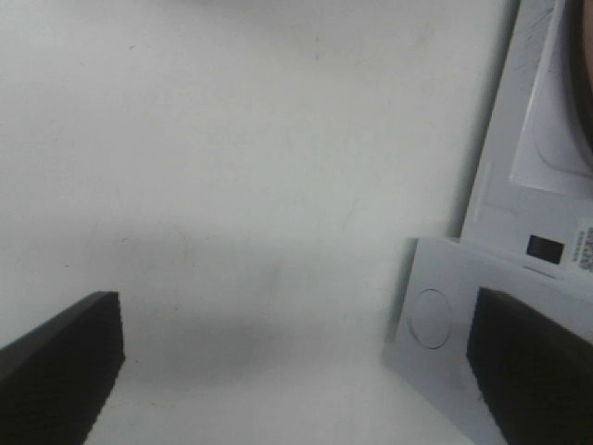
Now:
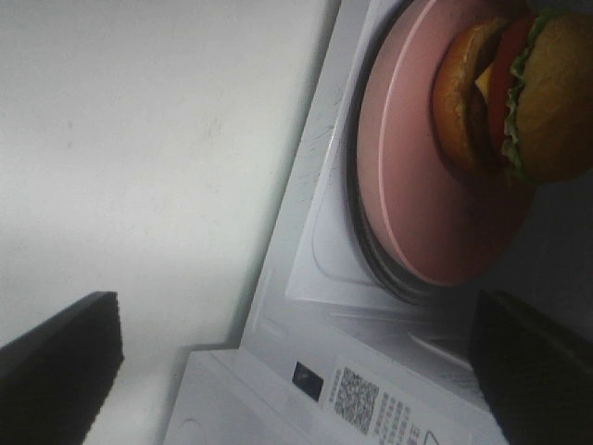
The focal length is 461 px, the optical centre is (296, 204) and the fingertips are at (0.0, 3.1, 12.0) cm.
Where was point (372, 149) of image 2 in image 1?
out of view
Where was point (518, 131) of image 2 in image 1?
out of view
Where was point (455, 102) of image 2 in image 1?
out of view
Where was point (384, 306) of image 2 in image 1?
out of view
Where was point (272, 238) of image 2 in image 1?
[487, 136]
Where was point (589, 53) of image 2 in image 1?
out of view
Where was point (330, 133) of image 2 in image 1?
[549, 17]
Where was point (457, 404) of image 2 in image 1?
out of view
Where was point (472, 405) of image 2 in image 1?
out of view
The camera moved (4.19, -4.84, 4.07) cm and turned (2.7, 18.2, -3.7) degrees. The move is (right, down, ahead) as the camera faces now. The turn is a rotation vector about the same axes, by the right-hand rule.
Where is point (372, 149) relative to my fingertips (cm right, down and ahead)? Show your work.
Same point in image 1: out of view, so can't triangulate
Depth ≈ 25.4 cm
Right of the camera = (x - centre x) · depth / focal length = (372 - 296) · 25.4 / 461 = 4.2 cm
Down from the camera = (y - centre y) · depth / focal length = (149 - 204) · 25.4 / 461 = -3.0 cm
Offset = (right, down, depth) - fingertips = (4.2, -3.0, 25.4) - (0.0, 3.1, 12.0) = (4.2, -6.1, 13.4) cm
Would the fingertips close on that exact spot? no
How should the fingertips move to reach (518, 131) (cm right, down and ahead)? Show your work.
Same point in image 1: out of view, so can't triangulate
Depth ≈ 27.1 cm
Right of the camera ≈ 12.9 cm
Down from the camera ≈ -4.3 cm
Offset = (right, down, depth) - fingertips = (12.9, -4.3, 27.1) - (0.0, 3.1, 12.0) = (12.9, -7.4, 15.1) cm
Would the fingertips close on that exact spot? no
